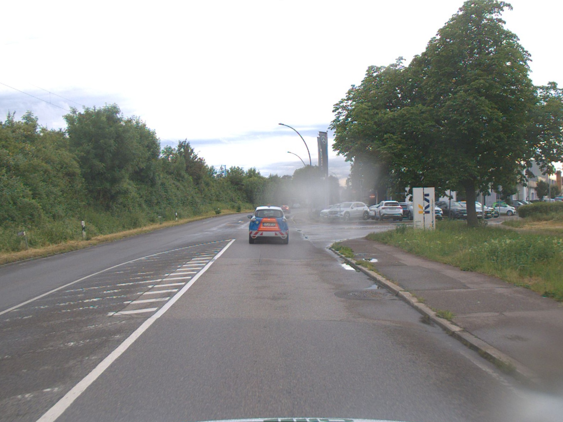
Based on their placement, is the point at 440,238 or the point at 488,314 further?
the point at 440,238

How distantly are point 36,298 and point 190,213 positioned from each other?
59.0 metres

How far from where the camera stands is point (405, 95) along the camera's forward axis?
28769mm

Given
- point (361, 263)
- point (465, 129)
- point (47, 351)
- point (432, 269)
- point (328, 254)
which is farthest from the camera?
point (465, 129)

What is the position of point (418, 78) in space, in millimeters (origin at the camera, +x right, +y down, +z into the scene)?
(6564, -6021, 27115)

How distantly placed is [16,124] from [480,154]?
2898 cm

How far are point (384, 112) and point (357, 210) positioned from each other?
965 inches

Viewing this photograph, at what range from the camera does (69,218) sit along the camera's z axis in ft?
109

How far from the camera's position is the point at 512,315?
7730mm

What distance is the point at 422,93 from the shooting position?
28414 mm

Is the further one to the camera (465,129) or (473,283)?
(465,129)

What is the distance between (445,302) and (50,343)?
5.69 meters

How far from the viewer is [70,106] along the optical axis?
40595 mm

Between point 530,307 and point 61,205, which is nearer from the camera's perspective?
point 530,307

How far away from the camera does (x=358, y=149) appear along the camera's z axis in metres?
26.5

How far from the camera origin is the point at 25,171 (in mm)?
30668

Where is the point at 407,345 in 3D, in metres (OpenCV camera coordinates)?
(1.40, 1.42, 6.32)

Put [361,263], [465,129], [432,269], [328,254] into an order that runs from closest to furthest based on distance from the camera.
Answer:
[432,269] → [361,263] → [328,254] → [465,129]

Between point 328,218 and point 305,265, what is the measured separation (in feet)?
120

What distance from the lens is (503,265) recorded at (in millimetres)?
12359

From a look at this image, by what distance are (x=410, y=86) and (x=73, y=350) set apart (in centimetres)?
2403

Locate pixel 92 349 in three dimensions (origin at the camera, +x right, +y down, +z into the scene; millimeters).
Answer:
(-2029, 1419, 6093)

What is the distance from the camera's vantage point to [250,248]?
21.0 m
